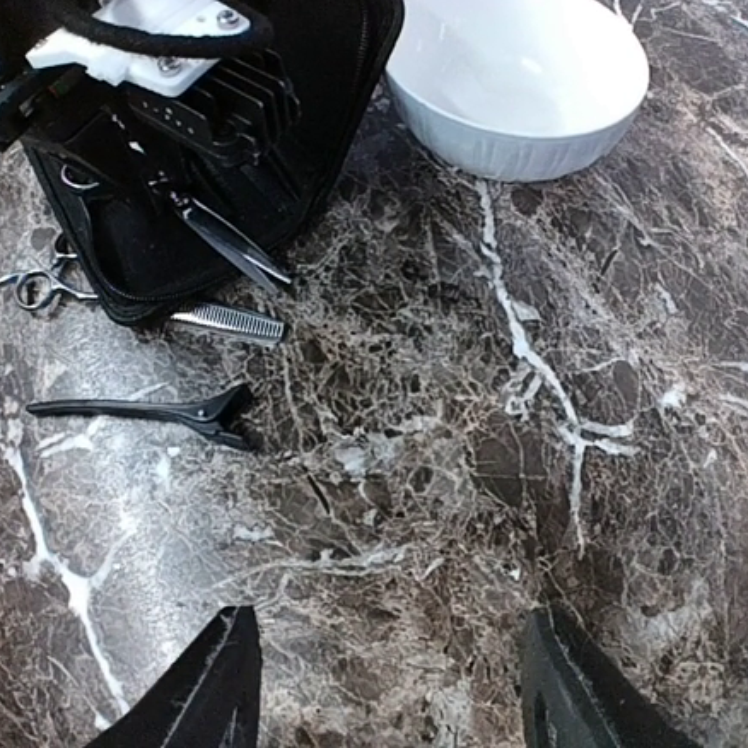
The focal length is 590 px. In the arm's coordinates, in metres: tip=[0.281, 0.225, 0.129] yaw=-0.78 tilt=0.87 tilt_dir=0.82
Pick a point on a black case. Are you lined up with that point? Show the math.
Black case: pixel (333, 14)
Going straight down, the gripper lands at: (402, 609)
Gap right in the picture ≈ -0.025 m
Gap up in the picture ≈ 0.226 m
Picture right, in the arm's axes = (cos(yaw), sin(yaw)) = (cos(-0.78), sin(-0.78)) = (0.711, -0.703)
Picture up, in the arm's axes = (-sin(yaw), cos(yaw)) = (0.703, 0.711)
Move = gap right × picture right + gap up × picture up = -0.025 × (0.711, -0.703) + 0.226 × (0.703, 0.711) = (0.141, 0.178) m
New position = tip + move = (0.281, 0.225) + (0.141, 0.178) = (0.422, 0.403) m
Length of the move = √(0.141² + 0.178²) = 0.227 m
Lined up (within 0.02 m)? 0.227 ≥ 0.02, so no
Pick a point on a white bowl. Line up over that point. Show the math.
White bowl: pixel (516, 74)
Going straight down, the gripper lands at: (402, 609)
Gap right in the picture ≈ 0.061 m
Gap up in the picture ≈ 0.239 m
Picture right, in the arm's axes = (cos(yaw), sin(yaw)) = (cos(-0.78), sin(-0.78)) = (0.711, -0.703)
Picture up, in the arm's axes = (-sin(yaw), cos(yaw)) = (0.703, 0.711)
Move = gap right × picture right + gap up × picture up = 0.061 × (0.711, -0.703) + 0.239 × (0.703, 0.711) = (0.211, 0.127) m
New position = tip + move = (0.281, 0.225) + (0.211, 0.127) = (0.492, 0.352) m
Length of the move = √(0.211² + 0.127²) = 0.246 m
Lined up before the move (within 0.02 m)? 0.246 ≥ 0.02, so no
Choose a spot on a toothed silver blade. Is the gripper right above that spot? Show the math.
Toothed silver blade: pixel (243, 325)
Going straight down, the gripper lands at: (402, 609)
Gap right in the picture ≈ -0.067 m
Gap up in the picture ≈ 0.116 m
Picture right, in the arm's axes = (cos(yaw), sin(yaw)) = (cos(-0.78), sin(-0.78)) = (0.711, -0.703)
Picture up, in the arm's axes = (-sin(yaw), cos(yaw)) = (0.703, 0.711)
Move = gap right × picture right + gap up × picture up = -0.067 × (0.711, -0.703) + 0.116 × (0.703, 0.711) = (0.034, 0.130) m
New position = tip + move = (0.281, 0.225) + (0.034, 0.130) = (0.315, 0.355) m
Length of the move = √(0.034² + 0.130²) = 0.134 m
Lined up (within 0.02 m)? 0.134 ≥ 0.02, so no
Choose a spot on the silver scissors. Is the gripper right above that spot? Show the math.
Silver scissors: pixel (38, 287)
Going straight down, the gripper lands at: (402, 609)
Gap right in the picture ≈ -0.187 m
Gap up in the picture ≈ 0.144 m
Picture right, in the arm's axes = (cos(yaw), sin(yaw)) = (cos(-0.78), sin(-0.78)) = (0.711, -0.703)
Picture up, in the arm's axes = (-sin(yaw), cos(yaw)) = (0.703, 0.711)
Move = gap right × picture right + gap up × picture up = -0.187 × (0.711, -0.703) + 0.144 × (0.703, 0.711) = (-0.032, 0.234) m
New position = tip + move = (0.281, 0.225) + (-0.032, 0.234) = (0.249, 0.459) m
Length of the move = √((-0.032)² + 0.234²) = 0.236 m
Lined up (within 0.02 m)? 0.236 ≥ 0.02, so no
